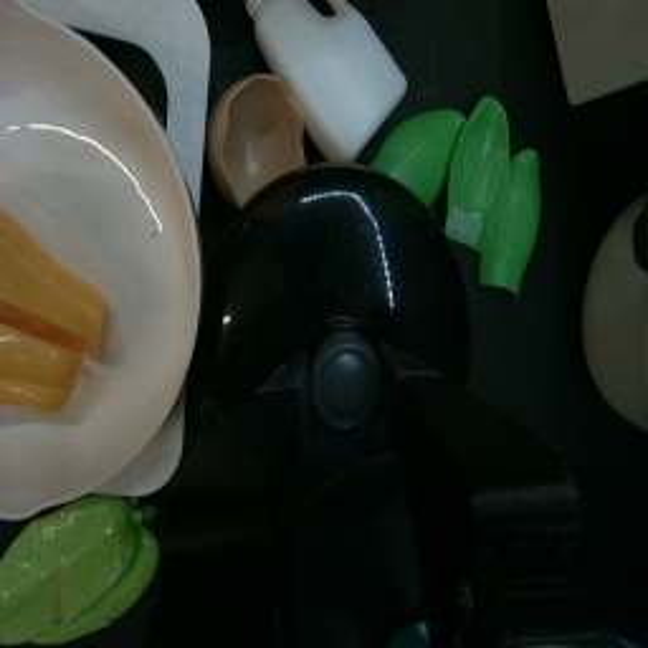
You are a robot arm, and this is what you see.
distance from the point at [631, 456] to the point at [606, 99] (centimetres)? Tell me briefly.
Best guess: 16.7 centimetres.

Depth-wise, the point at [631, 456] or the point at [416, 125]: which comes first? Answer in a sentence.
The point at [416, 125] is nearer.

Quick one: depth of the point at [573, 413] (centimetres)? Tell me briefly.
24.1 centimetres.

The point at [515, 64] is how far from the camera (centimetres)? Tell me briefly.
Approximately 20.8 centimetres.

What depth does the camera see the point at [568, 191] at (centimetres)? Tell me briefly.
Roughly 22.1 centimetres from the viewpoint.

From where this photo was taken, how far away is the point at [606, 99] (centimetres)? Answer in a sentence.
Its depth is about 22.0 centimetres.

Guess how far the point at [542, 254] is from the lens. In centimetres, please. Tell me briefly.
22.3 centimetres, roughly.

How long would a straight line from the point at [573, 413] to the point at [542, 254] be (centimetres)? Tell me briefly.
Somewhere around 7.8 centimetres.

